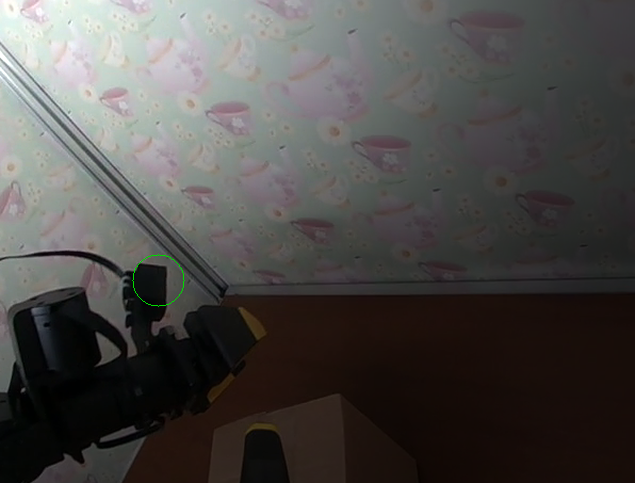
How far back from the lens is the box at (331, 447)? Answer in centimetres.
29.8 cm.
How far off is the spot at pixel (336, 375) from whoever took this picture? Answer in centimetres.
56.0 cm.
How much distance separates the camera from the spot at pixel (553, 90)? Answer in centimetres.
34.1 cm.
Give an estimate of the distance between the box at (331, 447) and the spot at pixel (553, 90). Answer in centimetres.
35.2 cm.
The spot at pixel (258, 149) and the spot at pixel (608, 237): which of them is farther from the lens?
The spot at pixel (258, 149).
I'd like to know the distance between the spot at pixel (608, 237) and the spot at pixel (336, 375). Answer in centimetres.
38.3 cm.
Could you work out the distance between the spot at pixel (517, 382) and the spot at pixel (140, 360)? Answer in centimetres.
37.3 cm.
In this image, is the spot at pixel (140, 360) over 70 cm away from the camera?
No.
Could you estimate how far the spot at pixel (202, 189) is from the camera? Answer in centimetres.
67.5 cm.
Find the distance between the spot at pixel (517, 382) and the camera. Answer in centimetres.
42.2 cm.
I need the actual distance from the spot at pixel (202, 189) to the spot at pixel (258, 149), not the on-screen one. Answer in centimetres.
15.6 cm.
